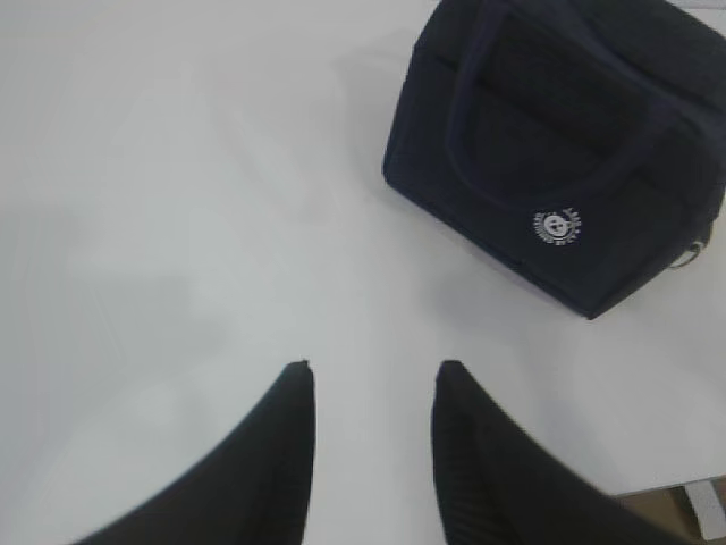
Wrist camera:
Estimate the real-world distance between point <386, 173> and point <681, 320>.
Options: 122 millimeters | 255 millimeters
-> 255 millimeters
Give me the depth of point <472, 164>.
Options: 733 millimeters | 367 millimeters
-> 367 millimeters
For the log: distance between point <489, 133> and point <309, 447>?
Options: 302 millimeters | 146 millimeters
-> 302 millimeters
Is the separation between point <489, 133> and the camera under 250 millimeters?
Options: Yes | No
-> No
